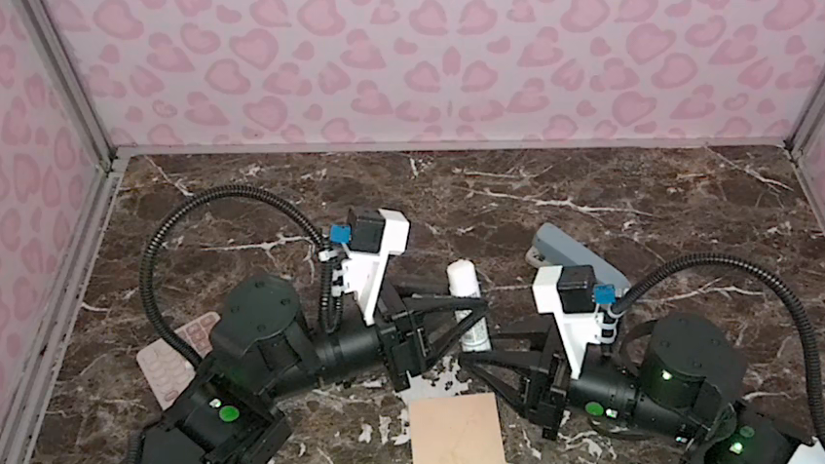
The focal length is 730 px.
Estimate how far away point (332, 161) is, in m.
1.22
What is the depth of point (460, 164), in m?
1.21
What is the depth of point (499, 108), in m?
1.22
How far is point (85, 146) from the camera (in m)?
1.22
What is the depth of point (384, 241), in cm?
59.4
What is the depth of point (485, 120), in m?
1.23
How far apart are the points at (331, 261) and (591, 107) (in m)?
0.76
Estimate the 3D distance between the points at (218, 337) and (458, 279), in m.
0.21
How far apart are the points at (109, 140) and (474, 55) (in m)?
0.64
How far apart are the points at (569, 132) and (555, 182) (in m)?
0.12
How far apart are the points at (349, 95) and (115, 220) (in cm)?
41.8
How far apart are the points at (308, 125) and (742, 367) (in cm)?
85.2
